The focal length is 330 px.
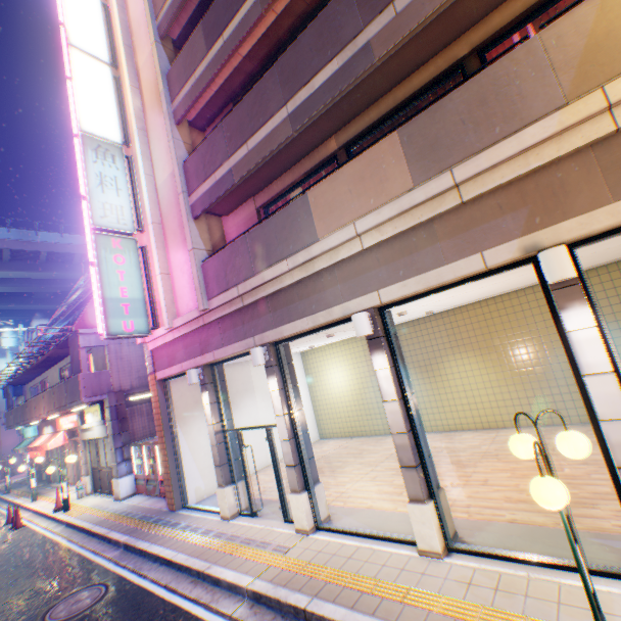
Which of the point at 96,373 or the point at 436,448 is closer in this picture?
the point at 436,448

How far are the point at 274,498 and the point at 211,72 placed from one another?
39.3 ft

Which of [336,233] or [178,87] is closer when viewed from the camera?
[336,233]

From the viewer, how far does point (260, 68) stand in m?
9.33

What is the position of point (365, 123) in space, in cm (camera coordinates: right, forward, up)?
(122, 736, 419)

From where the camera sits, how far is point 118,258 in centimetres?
1043

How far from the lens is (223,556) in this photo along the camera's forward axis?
272 inches

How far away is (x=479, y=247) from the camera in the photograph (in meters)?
4.90

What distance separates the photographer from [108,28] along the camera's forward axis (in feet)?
42.8

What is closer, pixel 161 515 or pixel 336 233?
pixel 336 233

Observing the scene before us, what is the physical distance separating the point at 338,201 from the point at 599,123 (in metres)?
3.68

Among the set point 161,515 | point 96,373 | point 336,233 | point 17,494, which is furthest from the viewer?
point 17,494

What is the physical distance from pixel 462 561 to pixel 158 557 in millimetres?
6806

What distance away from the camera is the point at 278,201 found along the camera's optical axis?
368 inches

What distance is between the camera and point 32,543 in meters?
11.1

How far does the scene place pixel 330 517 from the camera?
7.57 meters

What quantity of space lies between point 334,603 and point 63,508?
1500cm

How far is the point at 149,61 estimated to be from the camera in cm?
1115

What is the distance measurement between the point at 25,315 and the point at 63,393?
59.4 metres

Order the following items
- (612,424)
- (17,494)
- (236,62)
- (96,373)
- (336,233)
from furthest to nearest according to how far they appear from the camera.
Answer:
(17,494), (96,373), (236,62), (336,233), (612,424)

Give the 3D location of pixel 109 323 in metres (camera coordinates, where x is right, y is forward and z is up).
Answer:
(-5.99, 9.67, -0.39)

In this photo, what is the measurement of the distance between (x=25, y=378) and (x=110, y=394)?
559 inches

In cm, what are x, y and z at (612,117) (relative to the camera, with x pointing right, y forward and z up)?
(354, 390, 226)
